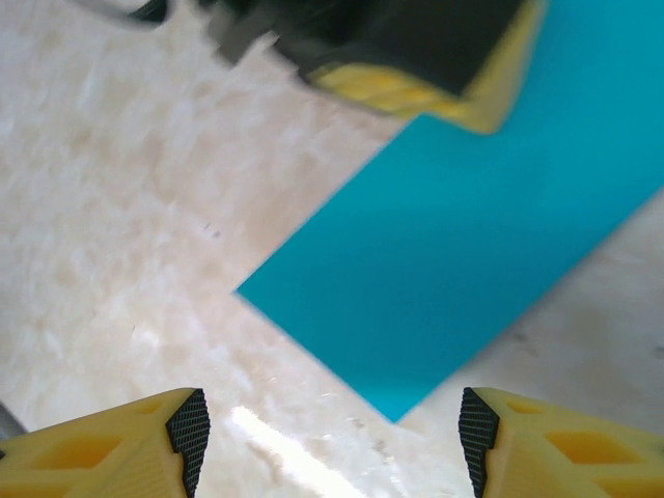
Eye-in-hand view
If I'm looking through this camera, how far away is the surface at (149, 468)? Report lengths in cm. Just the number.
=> 6.8
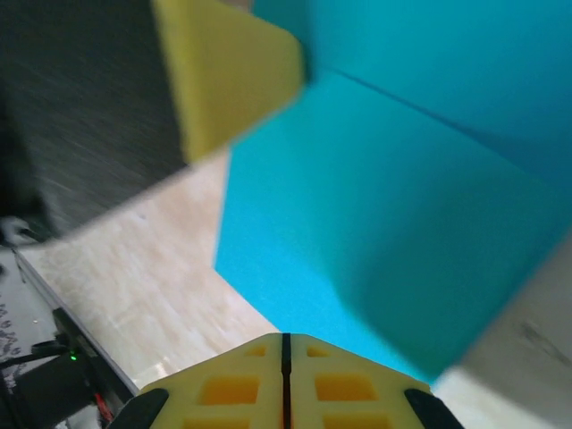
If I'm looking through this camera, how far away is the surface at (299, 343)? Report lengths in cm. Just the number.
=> 8.2
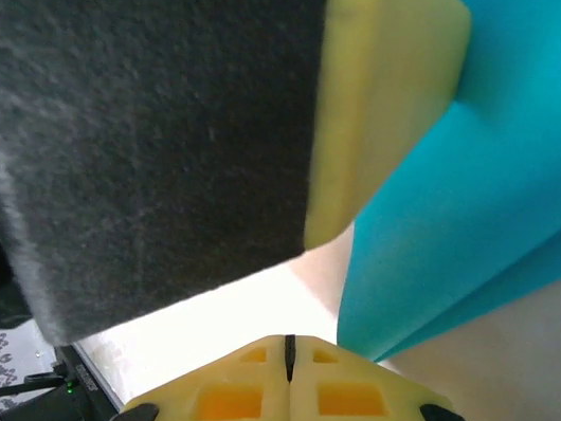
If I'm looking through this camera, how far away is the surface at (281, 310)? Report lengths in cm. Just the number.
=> 12.3
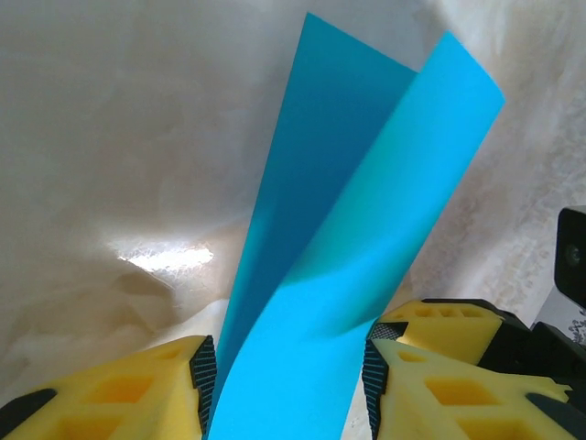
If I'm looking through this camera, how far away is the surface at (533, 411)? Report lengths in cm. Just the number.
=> 5.8
